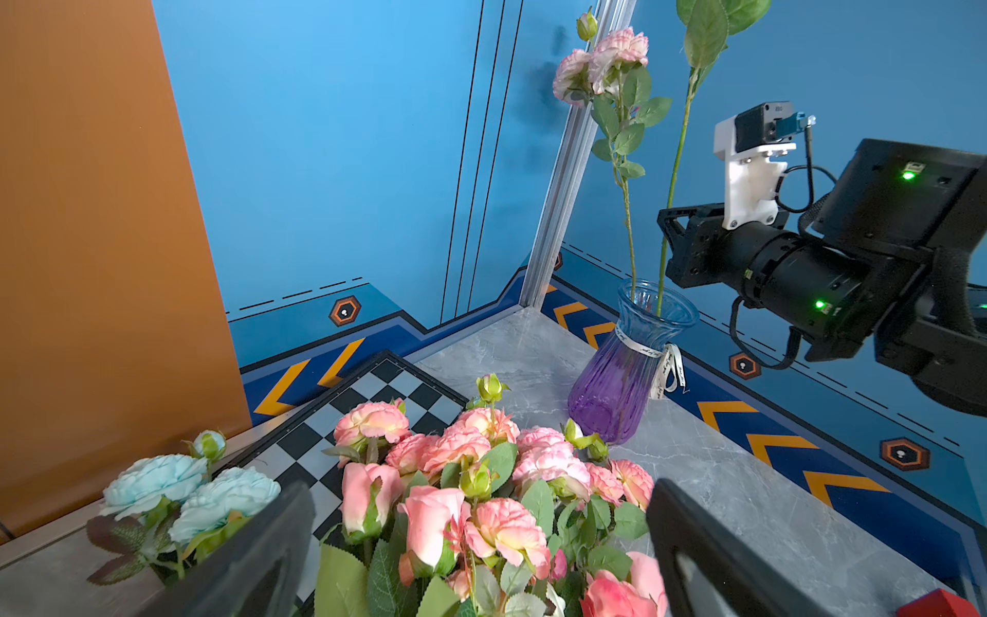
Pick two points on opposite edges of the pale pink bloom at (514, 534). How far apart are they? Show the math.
Physical size ≈ 6.2 cm
Endpoints: (474, 520), (546, 546)
Apparent size = √((546 - 474)² + (546 - 520)²) = 77 px
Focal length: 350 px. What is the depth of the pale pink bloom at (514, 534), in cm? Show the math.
Distance = focal length × physical size / apparent size = 350 × 6.2 / 77 = 28.2 cm
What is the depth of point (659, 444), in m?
0.546
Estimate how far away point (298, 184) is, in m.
0.368
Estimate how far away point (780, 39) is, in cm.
45.7
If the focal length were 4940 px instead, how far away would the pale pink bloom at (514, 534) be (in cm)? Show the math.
Distance = focal length × physical size / apparent size = 4940 × 6.2 / 77 = 397.8 cm
